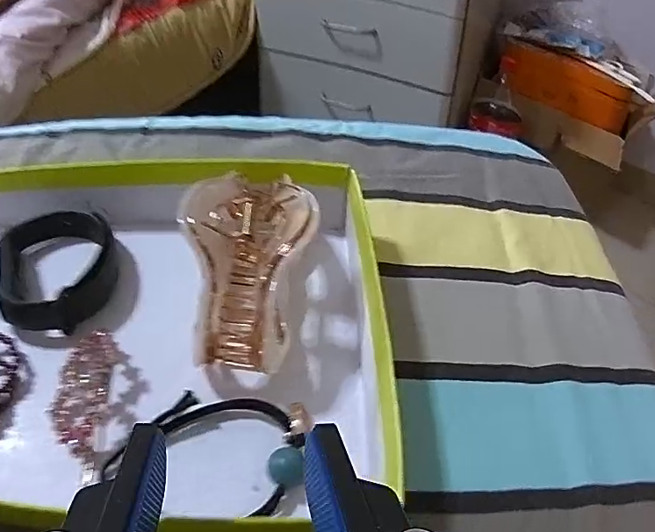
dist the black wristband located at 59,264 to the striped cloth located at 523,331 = 20.0 cm
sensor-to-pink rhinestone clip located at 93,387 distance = 17.1 cm
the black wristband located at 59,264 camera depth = 21.5 cm
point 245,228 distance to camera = 18.0 cm
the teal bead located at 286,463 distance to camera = 15.5 cm
